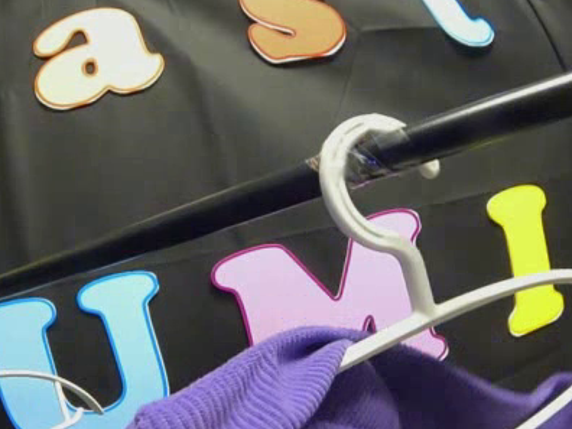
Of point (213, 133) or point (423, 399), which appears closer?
point (423, 399)

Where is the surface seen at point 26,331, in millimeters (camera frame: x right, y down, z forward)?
(-380, 201, 590)

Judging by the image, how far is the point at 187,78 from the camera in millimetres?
771

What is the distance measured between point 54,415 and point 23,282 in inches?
18.54

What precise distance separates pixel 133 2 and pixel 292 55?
0.330 metres

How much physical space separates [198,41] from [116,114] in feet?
0.745

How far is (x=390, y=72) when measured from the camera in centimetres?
85.3

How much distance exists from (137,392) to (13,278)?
0.435 m

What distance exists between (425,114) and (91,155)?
61.2 cm

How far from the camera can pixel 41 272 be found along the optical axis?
24.6 cm

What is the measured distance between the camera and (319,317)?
684mm

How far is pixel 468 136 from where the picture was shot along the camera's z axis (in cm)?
17.9

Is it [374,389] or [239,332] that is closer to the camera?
[374,389]

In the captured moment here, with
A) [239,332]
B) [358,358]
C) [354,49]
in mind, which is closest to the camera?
[358,358]

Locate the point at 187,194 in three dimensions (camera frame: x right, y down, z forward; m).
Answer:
(-0.157, -0.037, 0.728)

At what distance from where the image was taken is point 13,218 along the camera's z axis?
648 mm

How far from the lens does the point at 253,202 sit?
0.686ft

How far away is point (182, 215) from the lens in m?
0.218

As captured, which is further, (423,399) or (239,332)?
(239,332)

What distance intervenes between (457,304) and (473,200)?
26.95 inches

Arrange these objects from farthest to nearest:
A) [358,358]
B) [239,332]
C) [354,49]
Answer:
[354,49] → [239,332] → [358,358]

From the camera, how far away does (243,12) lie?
2.716 ft

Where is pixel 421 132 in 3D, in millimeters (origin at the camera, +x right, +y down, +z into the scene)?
(57, -38, 183)
